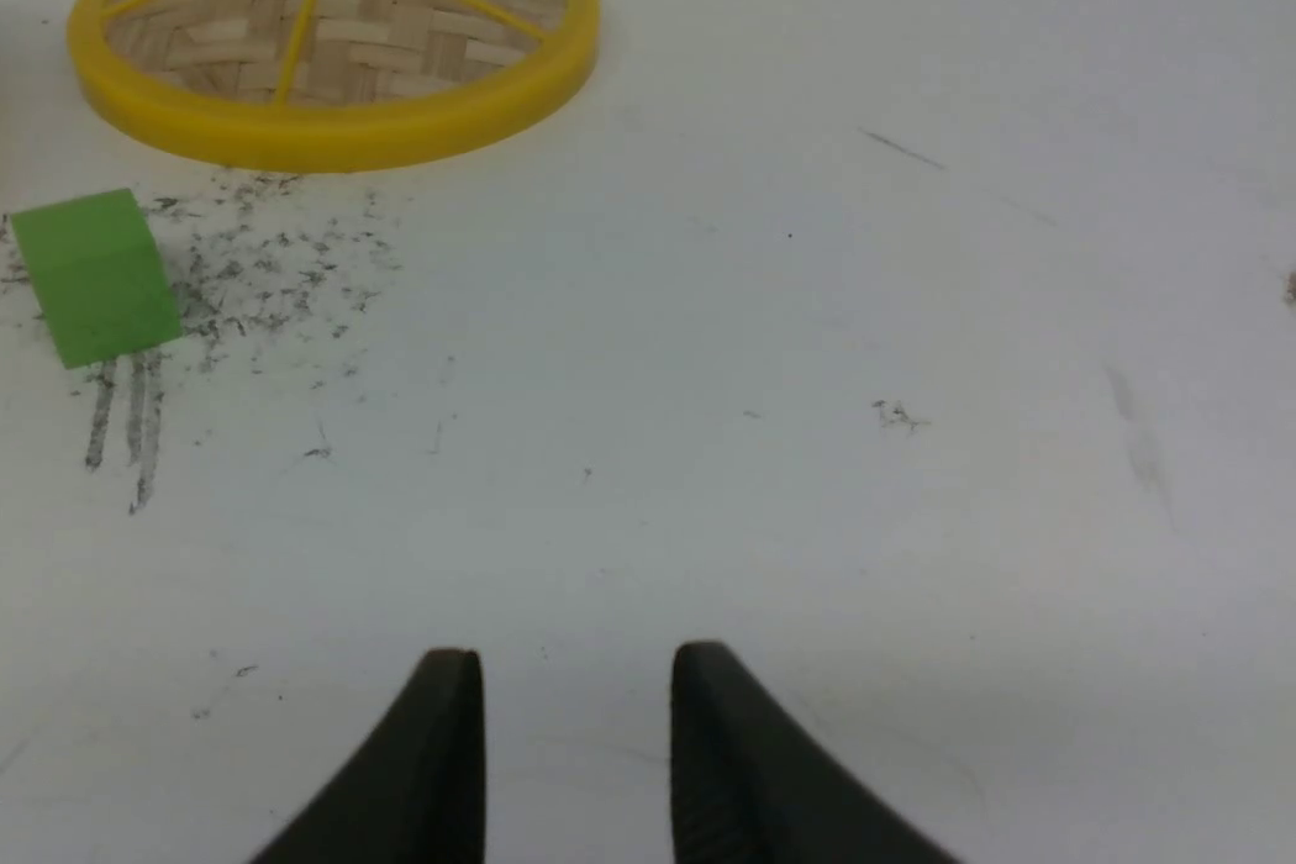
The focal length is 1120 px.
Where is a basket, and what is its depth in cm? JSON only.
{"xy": [267, 72], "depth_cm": 42.5}
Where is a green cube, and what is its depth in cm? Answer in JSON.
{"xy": [87, 242], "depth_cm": 32.3}
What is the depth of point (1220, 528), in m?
0.290
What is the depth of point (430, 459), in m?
0.309
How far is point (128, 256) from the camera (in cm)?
32.3
